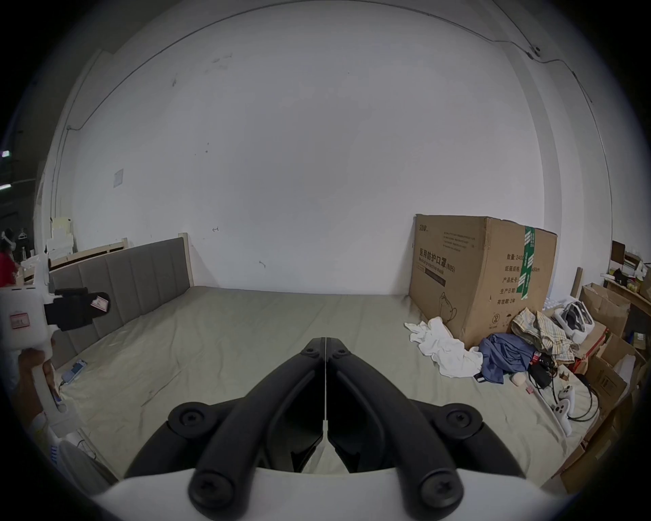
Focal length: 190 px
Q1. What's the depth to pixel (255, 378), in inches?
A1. Roughly 18.7 inches from the viewpoint.

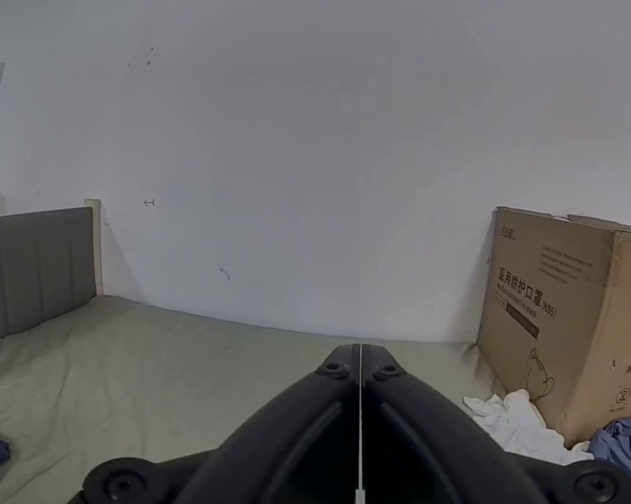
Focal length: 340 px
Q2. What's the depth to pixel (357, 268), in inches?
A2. Roughly 45.1 inches from the viewpoint.

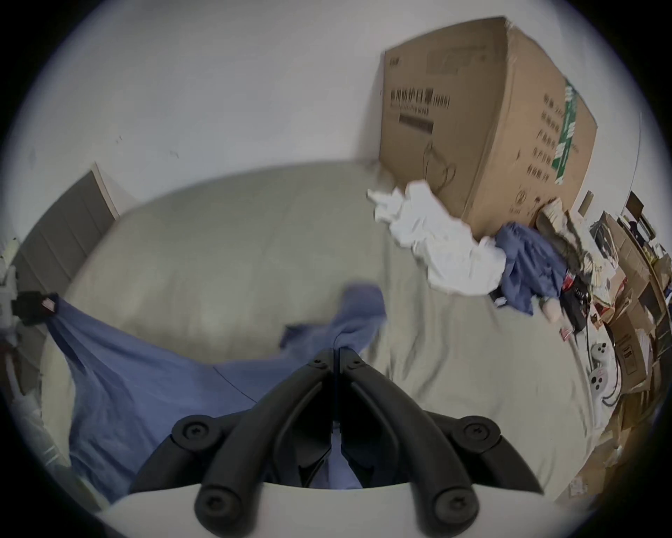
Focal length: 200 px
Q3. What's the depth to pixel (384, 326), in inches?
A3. Roughly 10.4 inches from the viewpoint.

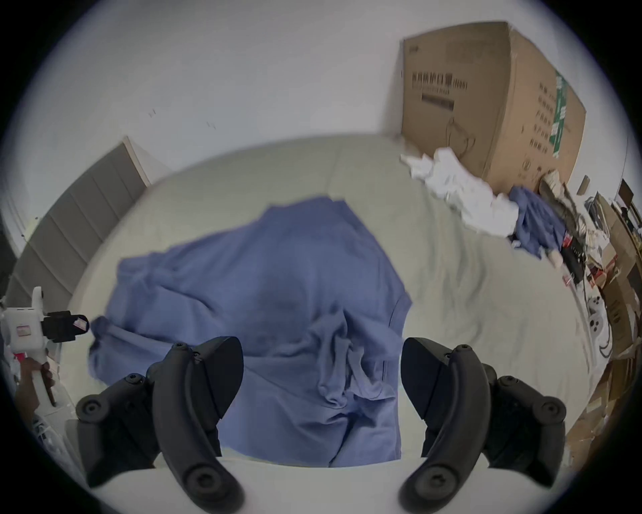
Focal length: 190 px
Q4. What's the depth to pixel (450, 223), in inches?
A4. Roughly 12.6 inches from the viewpoint.

